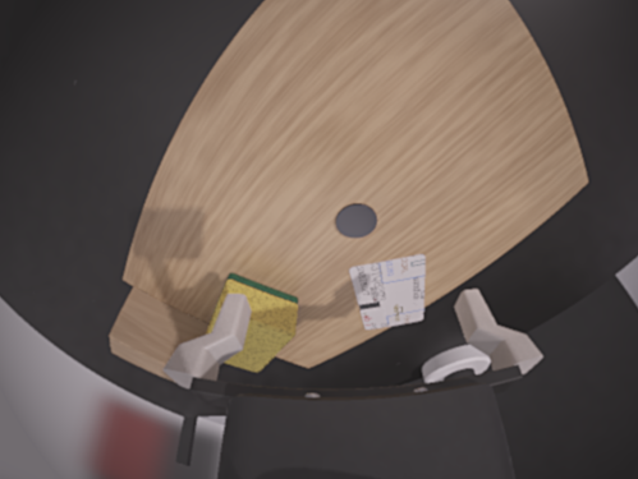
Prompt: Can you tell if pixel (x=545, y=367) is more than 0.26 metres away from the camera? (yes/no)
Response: Yes.

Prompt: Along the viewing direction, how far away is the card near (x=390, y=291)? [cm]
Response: 20.3 centimetres.

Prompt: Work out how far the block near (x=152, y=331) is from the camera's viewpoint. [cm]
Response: 20.1 centimetres.

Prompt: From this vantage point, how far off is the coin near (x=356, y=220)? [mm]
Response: 159 millimetres.

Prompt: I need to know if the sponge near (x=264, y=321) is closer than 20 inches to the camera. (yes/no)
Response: Yes.

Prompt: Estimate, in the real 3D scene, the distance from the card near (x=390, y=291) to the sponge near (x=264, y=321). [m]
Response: 0.097 metres.

